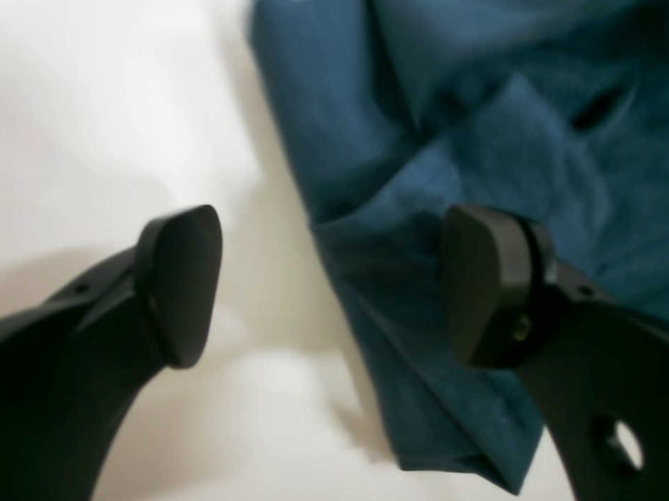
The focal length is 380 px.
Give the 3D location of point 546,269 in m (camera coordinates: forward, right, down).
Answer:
(0.074, 0.042, 0.004)

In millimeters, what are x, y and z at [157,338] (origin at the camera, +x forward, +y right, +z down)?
(80, -37, 18)

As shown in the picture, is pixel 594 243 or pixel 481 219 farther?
pixel 594 243

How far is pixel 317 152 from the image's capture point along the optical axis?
0.422ft

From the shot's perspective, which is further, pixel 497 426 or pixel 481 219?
pixel 497 426

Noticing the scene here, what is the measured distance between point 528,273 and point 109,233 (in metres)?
0.157

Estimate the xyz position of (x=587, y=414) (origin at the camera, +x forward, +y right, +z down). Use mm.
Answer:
(66, 45, 29)

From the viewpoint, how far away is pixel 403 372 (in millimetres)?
134

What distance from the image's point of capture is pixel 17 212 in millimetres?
160

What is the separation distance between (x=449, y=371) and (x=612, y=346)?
0.072 meters

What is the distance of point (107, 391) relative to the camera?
0.071 m

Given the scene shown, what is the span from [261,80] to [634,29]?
14.6 centimetres

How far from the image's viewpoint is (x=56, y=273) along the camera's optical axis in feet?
0.525

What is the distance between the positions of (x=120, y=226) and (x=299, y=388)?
10.0cm

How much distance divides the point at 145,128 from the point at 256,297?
8.3cm

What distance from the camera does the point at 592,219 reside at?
0.459 ft

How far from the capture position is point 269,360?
0.160m

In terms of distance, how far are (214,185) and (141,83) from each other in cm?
5.1

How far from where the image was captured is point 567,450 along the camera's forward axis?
0.232 ft

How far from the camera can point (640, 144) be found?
0.138 meters

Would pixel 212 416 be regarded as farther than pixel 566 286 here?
Yes
